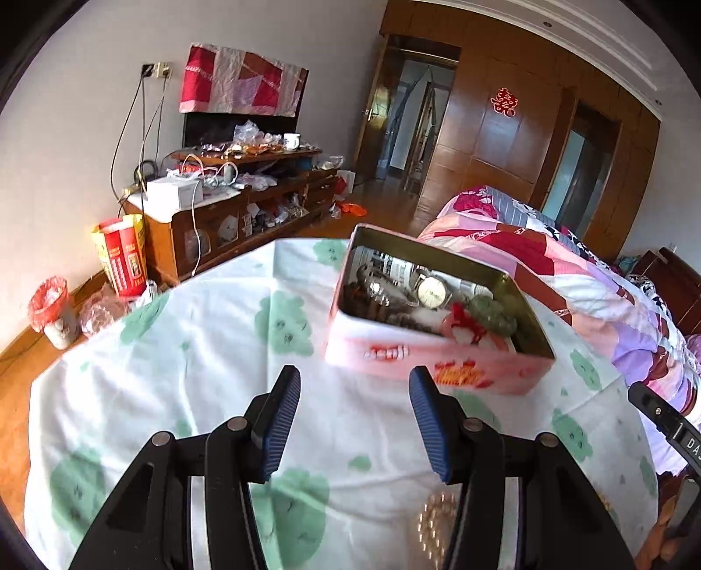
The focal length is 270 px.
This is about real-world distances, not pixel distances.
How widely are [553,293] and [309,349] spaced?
57.3 cm

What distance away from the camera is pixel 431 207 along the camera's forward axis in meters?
2.924

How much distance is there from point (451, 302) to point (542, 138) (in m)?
3.094

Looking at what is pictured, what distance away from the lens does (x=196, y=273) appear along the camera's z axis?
100.3cm

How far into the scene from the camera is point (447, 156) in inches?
100.14

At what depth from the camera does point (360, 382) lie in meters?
0.186

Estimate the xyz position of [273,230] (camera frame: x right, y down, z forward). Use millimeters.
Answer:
(-455, -411, 1462)

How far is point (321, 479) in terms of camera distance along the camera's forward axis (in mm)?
124

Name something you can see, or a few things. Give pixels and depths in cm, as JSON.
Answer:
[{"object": "pink tin", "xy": [438, 368], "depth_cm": 18.6}]

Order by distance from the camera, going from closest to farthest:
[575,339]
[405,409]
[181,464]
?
[181,464] → [405,409] → [575,339]

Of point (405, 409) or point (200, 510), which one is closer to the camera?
point (200, 510)

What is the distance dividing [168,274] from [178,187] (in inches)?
15.96

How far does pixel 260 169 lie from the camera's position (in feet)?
4.504

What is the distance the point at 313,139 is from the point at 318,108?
30.0cm

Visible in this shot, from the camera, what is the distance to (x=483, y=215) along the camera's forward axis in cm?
103.0

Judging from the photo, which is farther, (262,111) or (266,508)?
(262,111)

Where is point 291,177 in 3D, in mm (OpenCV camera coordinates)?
(-373, -753, 1474)

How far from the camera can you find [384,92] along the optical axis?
8.526 ft
